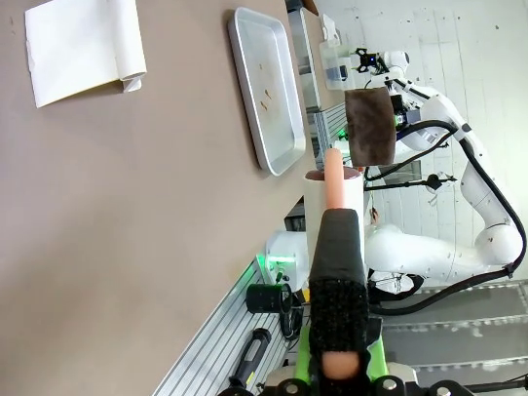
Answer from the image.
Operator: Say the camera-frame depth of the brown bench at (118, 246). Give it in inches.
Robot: 13 in
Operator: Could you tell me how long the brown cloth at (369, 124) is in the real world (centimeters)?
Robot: 16 cm
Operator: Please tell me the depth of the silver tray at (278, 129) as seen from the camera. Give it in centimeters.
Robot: 80 cm
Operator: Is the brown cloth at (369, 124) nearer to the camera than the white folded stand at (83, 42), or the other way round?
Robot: The white folded stand
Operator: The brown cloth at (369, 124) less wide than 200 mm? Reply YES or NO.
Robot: YES
